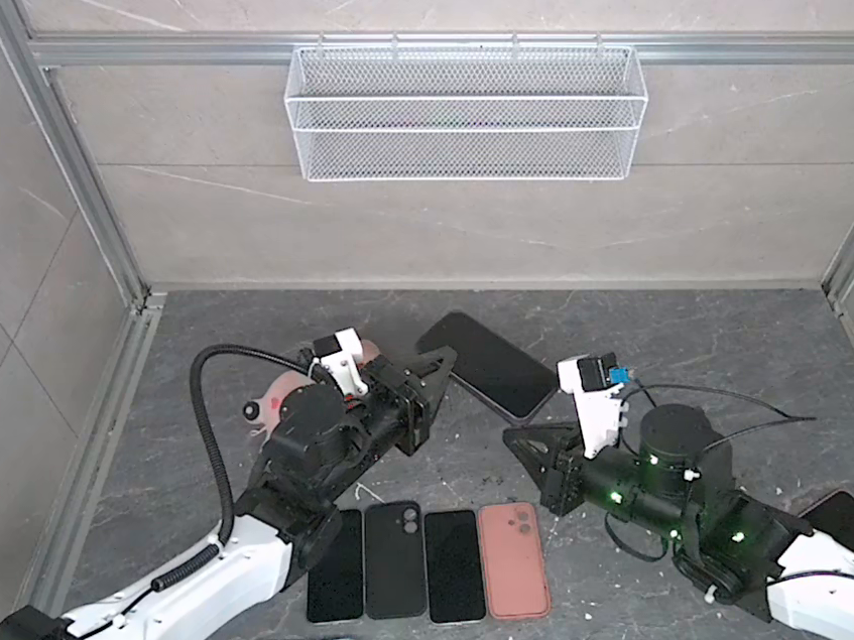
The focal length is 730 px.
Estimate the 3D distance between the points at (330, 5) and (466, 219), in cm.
38.9
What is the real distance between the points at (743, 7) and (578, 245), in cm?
41.7
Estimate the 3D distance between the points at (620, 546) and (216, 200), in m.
0.797
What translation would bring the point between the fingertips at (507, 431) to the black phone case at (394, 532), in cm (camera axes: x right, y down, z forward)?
-13.2, 15.3, 19.9
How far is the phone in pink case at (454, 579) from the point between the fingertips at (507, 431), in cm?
26.2
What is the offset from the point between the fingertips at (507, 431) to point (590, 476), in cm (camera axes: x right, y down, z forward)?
6.9, 3.1, -8.2
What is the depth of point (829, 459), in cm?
103.2
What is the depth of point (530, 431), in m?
0.717
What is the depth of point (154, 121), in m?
1.027
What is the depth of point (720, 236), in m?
1.201
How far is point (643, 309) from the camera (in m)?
1.208
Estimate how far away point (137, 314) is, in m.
1.250
